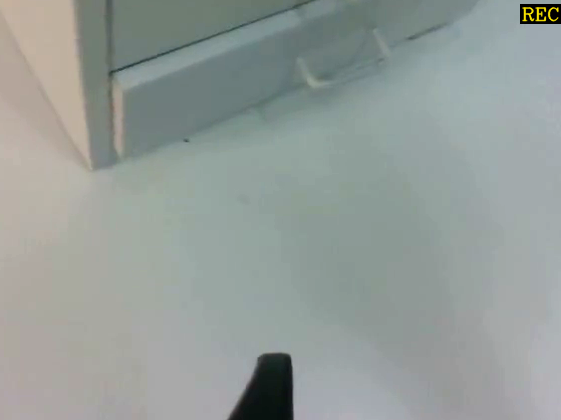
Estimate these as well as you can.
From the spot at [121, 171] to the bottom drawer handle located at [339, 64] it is 0.18 meters.
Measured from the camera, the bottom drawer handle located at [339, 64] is 0.46 meters away.
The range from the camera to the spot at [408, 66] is 0.51 meters.
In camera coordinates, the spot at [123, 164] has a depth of 0.41 meters.
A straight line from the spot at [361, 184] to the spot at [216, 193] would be 0.11 meters long.
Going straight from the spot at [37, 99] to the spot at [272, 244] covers 0.19 meters.
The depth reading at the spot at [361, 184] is 0.45 meters.
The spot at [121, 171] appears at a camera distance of 0.41 meters.
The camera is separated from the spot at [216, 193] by 0.42 meters.
